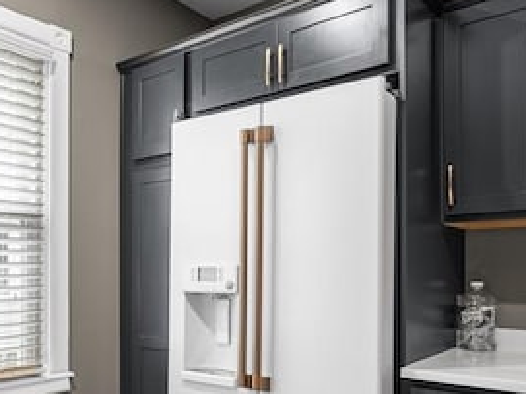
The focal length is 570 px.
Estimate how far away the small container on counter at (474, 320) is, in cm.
226.0
